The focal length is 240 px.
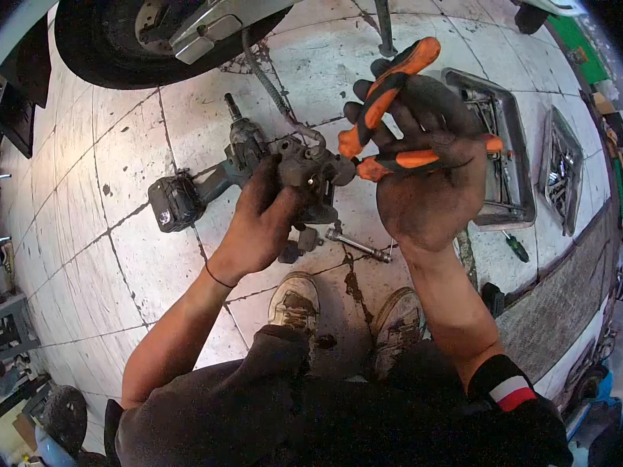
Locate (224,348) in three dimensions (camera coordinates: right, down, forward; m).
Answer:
(-0.224, 0.297, 0.538)

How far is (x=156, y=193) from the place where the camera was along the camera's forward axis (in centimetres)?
42.1

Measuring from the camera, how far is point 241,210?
0.227 meters

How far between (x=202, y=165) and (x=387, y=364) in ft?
1.998

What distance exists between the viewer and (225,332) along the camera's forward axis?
53.1cm

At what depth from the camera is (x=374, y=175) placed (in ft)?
0.605

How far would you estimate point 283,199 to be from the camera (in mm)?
205

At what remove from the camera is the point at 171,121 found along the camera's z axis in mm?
475

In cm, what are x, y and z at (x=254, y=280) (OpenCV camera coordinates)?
(-12.6, 10.4, 51.0)

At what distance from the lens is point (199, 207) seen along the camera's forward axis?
0.447m

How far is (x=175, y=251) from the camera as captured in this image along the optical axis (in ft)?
1.671

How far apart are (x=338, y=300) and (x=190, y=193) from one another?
1.275 ft

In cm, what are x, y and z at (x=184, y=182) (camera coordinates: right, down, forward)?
(-25.8, -10.8, 43.3)

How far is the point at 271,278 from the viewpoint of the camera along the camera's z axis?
20.04 inches
